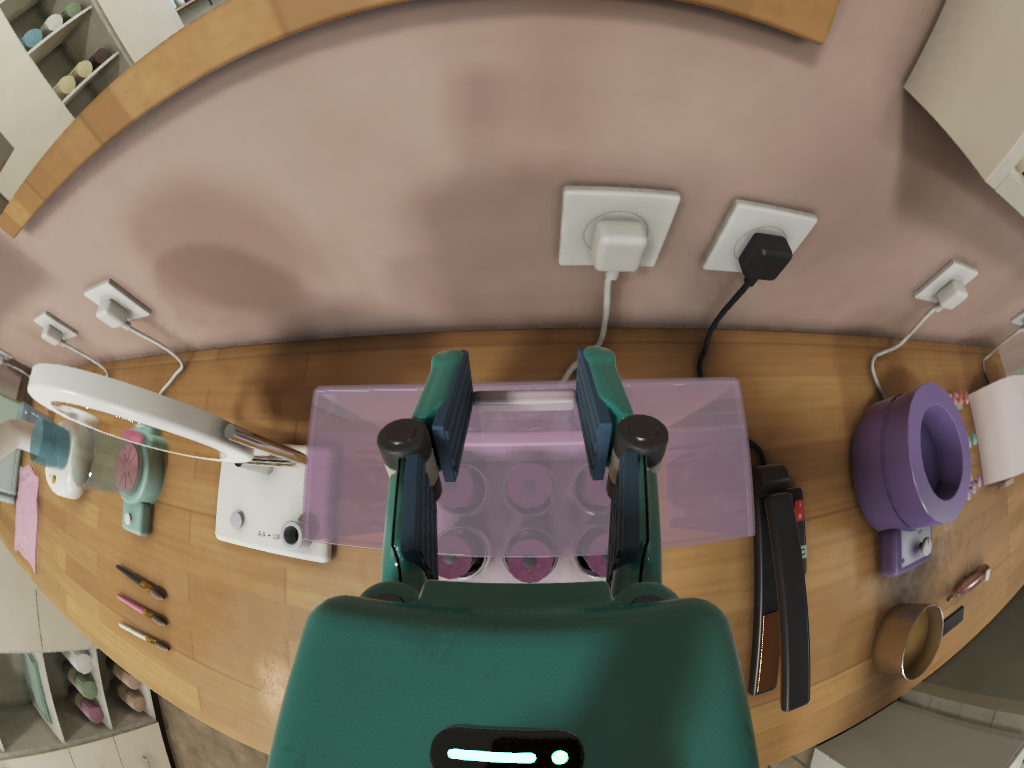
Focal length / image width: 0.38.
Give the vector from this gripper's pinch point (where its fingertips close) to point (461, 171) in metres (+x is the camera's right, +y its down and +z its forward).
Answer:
(-0.037, -0.144, 0.089)

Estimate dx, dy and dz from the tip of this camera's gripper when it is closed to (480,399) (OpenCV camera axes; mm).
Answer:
(-16, 1, 8)

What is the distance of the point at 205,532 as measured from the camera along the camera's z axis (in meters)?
0.356

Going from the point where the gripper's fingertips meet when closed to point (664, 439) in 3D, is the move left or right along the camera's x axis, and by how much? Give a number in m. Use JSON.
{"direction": "right", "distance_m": 0.036}

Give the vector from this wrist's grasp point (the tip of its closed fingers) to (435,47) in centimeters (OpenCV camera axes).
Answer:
(-4.3, -17.6, 0.4)

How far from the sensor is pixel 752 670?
26.7 centimetres

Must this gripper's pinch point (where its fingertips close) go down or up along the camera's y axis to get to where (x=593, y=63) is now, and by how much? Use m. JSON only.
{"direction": "up", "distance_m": 0.172}

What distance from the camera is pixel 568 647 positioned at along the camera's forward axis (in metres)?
0.044

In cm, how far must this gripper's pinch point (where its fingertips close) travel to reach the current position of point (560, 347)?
28.6

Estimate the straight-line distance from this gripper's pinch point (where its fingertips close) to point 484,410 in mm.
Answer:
23

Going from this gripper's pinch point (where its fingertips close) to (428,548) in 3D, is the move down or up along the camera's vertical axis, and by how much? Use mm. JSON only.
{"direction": "down", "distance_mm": 34}

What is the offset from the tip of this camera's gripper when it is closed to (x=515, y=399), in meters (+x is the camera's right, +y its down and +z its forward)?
(-0.003, 0.001, 0.008)

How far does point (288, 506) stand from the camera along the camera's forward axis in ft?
1.147

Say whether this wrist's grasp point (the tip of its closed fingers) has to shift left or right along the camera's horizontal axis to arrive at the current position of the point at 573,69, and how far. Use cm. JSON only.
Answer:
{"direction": "right", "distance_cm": 2.8}

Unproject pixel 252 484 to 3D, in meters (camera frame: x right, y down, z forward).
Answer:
(-0.294, 0.114, 0.359)

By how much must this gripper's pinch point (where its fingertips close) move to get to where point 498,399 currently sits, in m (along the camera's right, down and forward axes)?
(-0.009, 0.001, 0.008)

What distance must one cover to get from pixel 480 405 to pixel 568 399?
0.109 ft

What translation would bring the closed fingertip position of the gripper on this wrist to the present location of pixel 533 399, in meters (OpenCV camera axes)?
(0.004, 0.001, 0.007)
